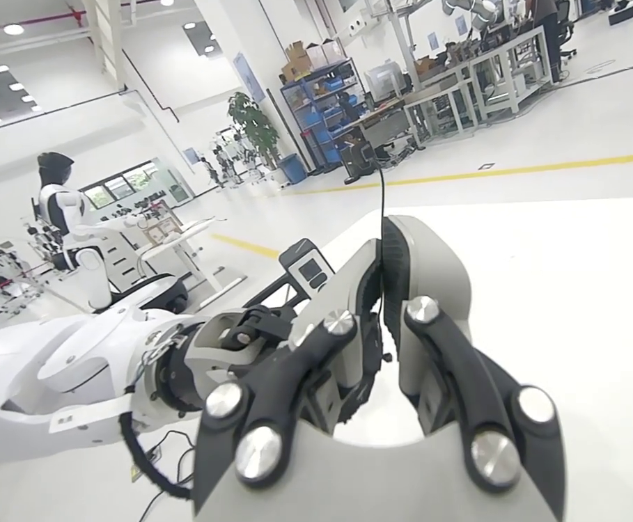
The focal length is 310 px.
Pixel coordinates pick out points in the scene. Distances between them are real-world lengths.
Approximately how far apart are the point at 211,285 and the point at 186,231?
633 mm

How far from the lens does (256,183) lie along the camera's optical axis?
20.907 ft

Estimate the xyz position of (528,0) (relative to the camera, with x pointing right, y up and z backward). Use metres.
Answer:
(2.485, 3.088, -2.991)

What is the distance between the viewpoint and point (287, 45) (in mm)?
4787

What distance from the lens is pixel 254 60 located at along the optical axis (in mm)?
4657

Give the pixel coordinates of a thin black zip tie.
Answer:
(384, 198)

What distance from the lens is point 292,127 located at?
16.228 feet

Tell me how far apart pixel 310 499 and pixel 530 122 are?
3.821 meters

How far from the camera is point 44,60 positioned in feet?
20.238

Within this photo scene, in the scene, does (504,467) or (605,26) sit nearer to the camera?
(504,467)

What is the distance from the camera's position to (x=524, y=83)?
3161mm

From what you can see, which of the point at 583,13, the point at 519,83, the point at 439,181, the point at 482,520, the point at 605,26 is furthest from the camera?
the point at 583,13

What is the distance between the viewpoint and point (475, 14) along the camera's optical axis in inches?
112.59

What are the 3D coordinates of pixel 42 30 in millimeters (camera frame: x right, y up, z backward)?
(-4431, 3870, -5898)

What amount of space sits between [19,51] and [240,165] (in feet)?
12.294

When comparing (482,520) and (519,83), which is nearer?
(482,520)

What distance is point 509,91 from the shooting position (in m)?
3.046

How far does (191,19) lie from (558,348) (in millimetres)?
8204
